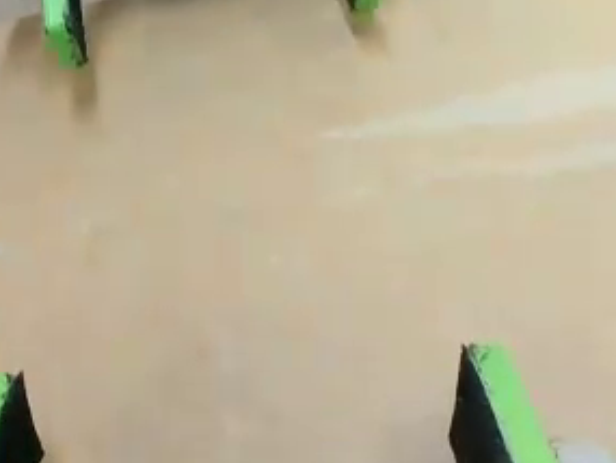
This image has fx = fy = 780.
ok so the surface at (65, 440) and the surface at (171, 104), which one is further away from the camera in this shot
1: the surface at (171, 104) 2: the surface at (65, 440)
1
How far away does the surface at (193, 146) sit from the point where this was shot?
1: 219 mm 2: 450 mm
1
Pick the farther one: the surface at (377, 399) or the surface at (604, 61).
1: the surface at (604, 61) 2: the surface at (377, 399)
1
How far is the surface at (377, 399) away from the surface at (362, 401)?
3 mm
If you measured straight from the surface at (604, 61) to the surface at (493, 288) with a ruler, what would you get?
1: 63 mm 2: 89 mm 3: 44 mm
2
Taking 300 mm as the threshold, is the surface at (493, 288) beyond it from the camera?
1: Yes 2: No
2
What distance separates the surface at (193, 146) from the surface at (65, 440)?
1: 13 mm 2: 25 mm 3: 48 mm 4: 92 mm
4
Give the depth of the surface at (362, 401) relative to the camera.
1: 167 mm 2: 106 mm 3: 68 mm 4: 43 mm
1
